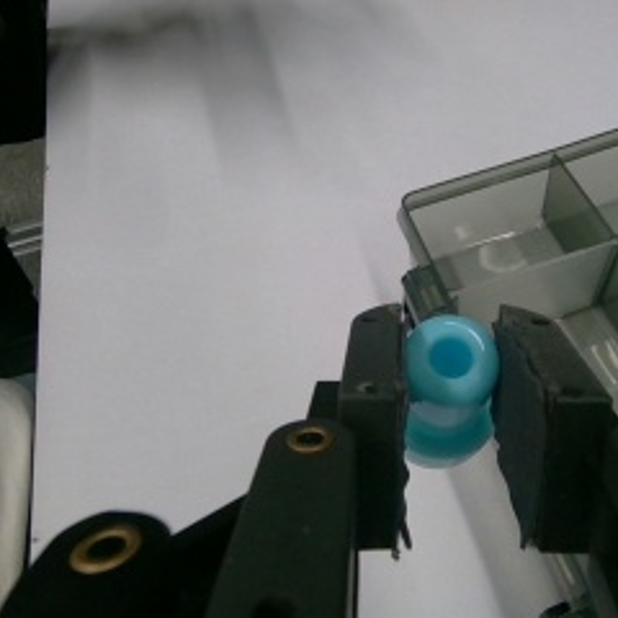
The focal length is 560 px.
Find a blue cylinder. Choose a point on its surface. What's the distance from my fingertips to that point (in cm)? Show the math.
Where the fingertips would meet: at (437, 341), depth ≈ 11.2 cm
Blue cylinder: at (451, 359), depth ≈ 9.8 cm
Forward = object depth - fingertip depth = 9.8 - 11.2 = -1.4 cm
Right of the fingertips ≈ 0.1 cm
Down from the fingertips ≈ 0.2 cm
Distance = sqrt(forward^2 + right^2 + down^2) = sqrt((-1.4)^2 + 0.1^2 + 0.2^2) = 1.4 cm
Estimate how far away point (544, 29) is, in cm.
33.7
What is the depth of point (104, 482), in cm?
20.8
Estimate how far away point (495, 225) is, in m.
0.242
